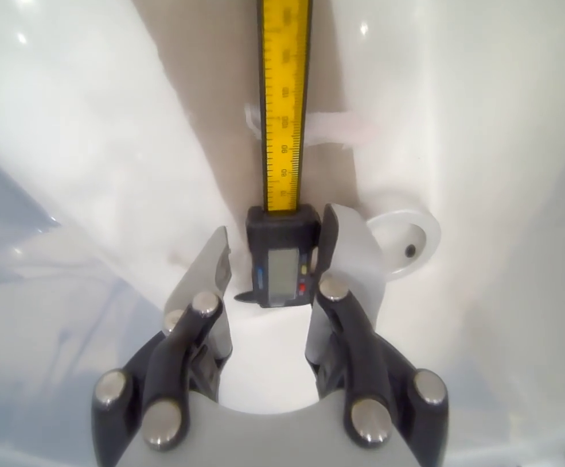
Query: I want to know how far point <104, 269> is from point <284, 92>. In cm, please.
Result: 13.7 cm.
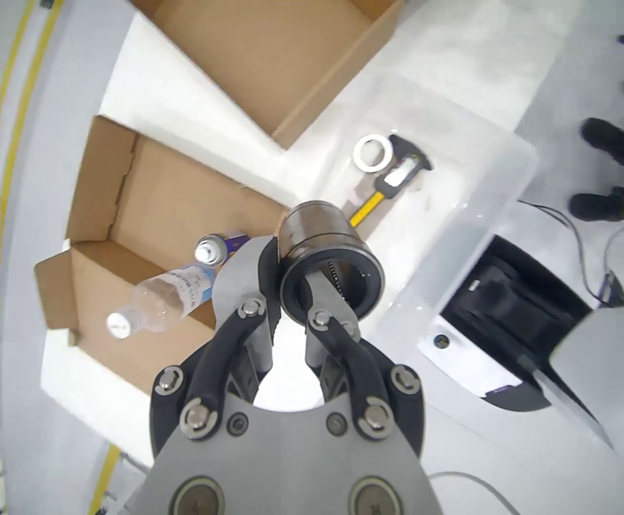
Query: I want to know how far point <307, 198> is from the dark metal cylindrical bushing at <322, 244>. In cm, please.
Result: 25.7 cm.
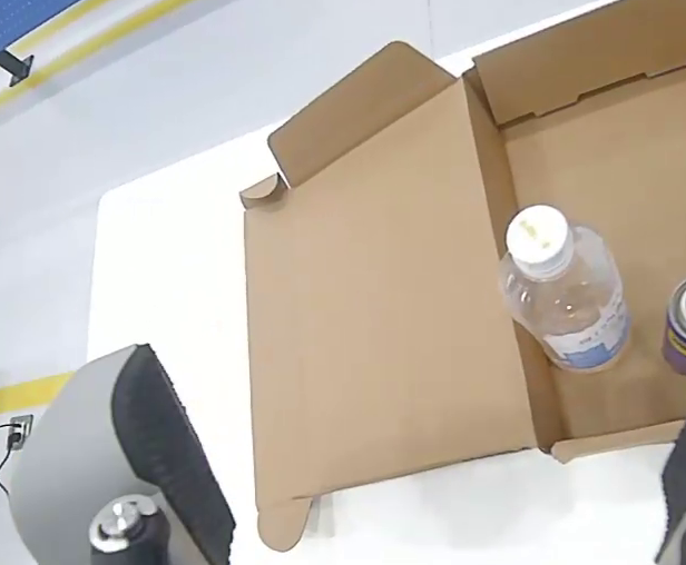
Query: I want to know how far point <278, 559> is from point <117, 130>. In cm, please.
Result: 221.3 cm.
